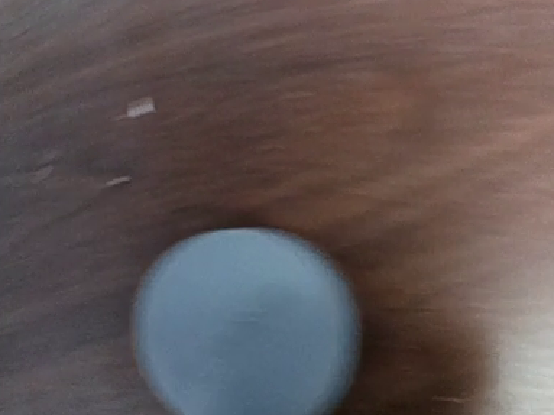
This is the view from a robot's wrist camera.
Prompt: Please determine whether the surface at x=191, y=399 is closer to the camera than the surface at x=136, y=80.
Response: Yes

Prompt: Depth to the surface at x=498, y=12, please. In inches, please. A rough figure will do. Tell me briefly.
Response: Looks like 5 inches.

Prompt: whats closer to the camera the surface at x=470, y=25 or the surface at x=0, y=320
Answer in a sentence.
Response: The surface at x=470, y=25 sits closer.

Prompt: Please report the distance between the lens and the surface at x=262, y=127. In inches, please. A rough figure will do. Answer in a sentence.
Response: It's 5 inches away.

Prompt: What's the distance between the surface at x=177, y=246 and the surface at x=470, y=25? In inches, please. A rough figure will do. Tell me briefly.
Response: Close to 4 inches.

Prompt: If I'm looking through this camera, how far away is the surface at x=177, y=246? In inches, please. A rough figure will do. Tell me briefly.
Response: Looks like 5 inches.

Prompt: Say how far the surface at x=262, y=127 is from the surface at x=191, y=399. In inches, please. A rough figure will do. Tell me briefly.
Response: About 3 inches, straight-line.

